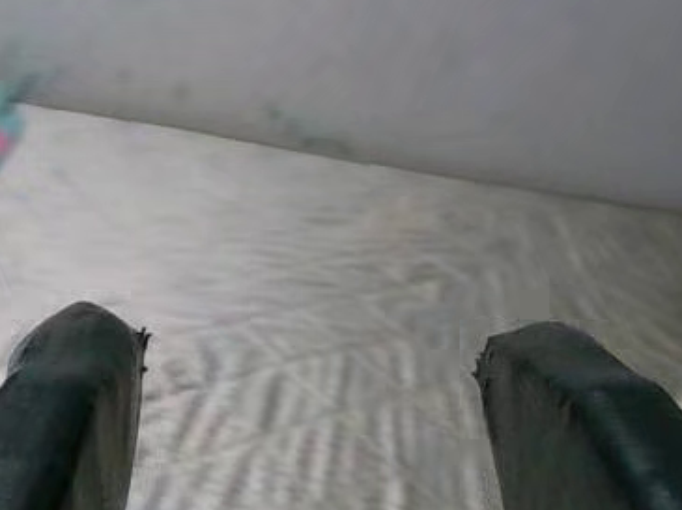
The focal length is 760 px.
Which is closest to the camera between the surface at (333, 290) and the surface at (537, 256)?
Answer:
The surface at (333, 290)
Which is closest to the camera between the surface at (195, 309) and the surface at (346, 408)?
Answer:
The surface at (346, 408)
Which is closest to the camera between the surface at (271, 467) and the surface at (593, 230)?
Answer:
The surface at (271, 467)
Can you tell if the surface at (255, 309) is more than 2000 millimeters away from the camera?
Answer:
No
